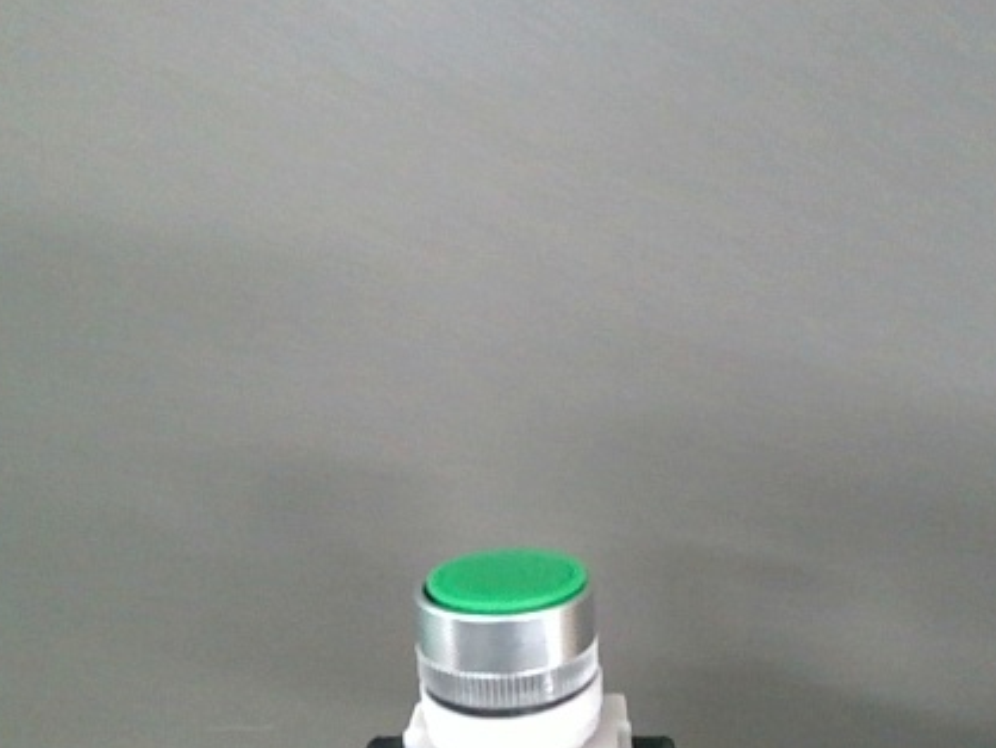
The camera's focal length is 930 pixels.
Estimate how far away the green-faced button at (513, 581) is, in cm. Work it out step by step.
True size ≈ 2.5 cm
Opposite edges: (427, 581), (587, 581)
Size in pixels = 587 − 427 = 160 px
Depth = focal length × true size ÷ size in pixels = 930 × 2.5 ÷ 160 = 14.5 cm
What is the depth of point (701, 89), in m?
0.196
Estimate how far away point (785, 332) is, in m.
0.207
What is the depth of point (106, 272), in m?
0.224
